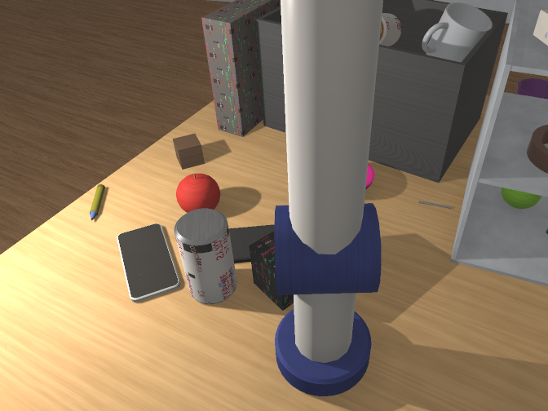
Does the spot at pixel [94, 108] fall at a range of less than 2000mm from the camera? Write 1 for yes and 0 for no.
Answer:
0
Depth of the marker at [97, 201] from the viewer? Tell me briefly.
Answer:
Maybe 816mm.
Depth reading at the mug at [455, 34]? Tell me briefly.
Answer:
The camera is 785mm from the mug at [455, 34].
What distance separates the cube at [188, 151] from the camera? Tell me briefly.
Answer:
It's about 873mm away.
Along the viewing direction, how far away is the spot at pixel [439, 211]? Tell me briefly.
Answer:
It's about 768mm away.
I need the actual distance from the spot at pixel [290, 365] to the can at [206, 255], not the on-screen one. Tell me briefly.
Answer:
Somewhere around 165mm.
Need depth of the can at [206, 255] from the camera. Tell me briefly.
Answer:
Its depth is about 586mm.
